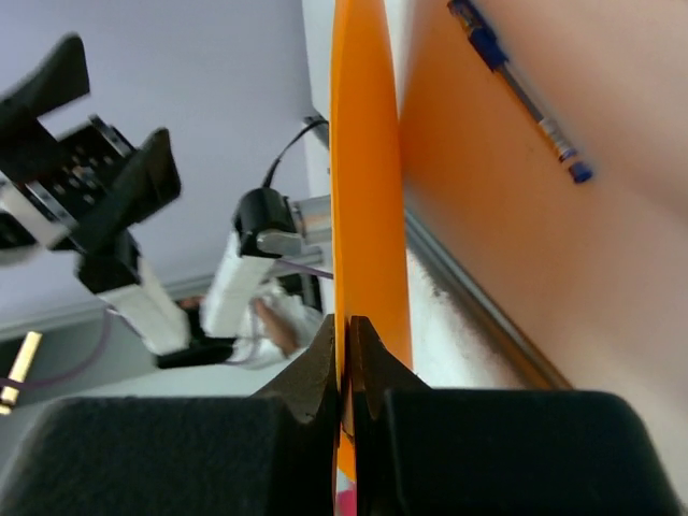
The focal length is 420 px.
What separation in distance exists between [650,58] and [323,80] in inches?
21.50

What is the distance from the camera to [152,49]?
64.9 centimetres

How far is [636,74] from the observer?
16.2 centimetres

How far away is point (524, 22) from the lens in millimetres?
212

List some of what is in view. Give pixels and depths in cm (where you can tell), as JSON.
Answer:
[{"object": "blue pen", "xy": [519, 91], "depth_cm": 22.3}, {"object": "thin orange cover", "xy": [366, 194]}]

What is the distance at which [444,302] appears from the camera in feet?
1.241

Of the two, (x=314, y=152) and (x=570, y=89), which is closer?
(x=570, y=89)

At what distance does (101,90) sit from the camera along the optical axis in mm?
660

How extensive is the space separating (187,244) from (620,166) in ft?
2.708

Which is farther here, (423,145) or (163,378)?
(163,378)

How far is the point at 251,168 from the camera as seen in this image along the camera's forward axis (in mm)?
817

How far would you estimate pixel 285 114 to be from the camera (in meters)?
0.776

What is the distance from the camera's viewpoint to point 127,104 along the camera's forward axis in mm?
683

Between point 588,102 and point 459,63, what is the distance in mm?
113

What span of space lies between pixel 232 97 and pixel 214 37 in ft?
0.317

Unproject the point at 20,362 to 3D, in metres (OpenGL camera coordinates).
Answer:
(-2.116, -0.655, -2.693)

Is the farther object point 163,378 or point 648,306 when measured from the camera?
point 163,378

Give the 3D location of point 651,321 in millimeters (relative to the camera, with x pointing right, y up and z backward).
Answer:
(130, -26, -179)
